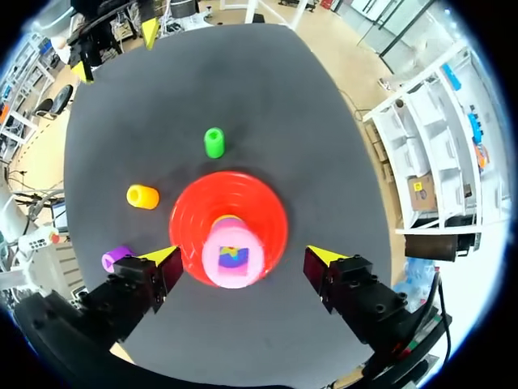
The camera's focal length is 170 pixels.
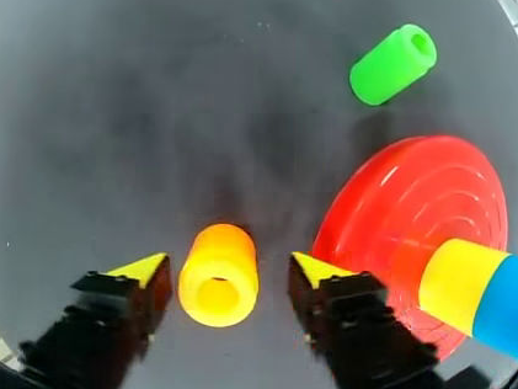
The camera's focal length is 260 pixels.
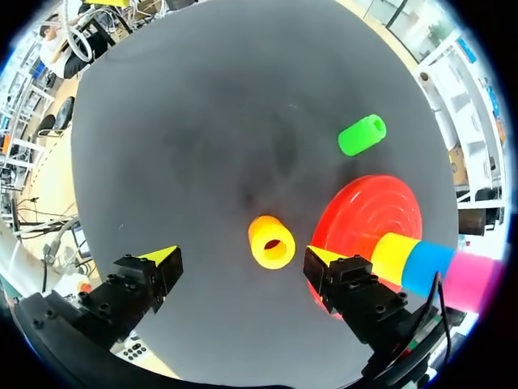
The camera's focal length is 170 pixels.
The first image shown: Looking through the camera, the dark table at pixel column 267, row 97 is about 29.0 cm away.
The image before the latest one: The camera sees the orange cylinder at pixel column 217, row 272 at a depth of 7.8 cm.
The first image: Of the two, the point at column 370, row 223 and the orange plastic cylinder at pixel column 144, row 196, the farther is the point at column 370, row 223.
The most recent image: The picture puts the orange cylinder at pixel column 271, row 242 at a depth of 10.4 cm.
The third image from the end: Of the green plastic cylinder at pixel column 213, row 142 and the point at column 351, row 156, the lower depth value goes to the green plastic cylinder at pixel column 213, row 142.
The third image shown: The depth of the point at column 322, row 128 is 15.8 cm.
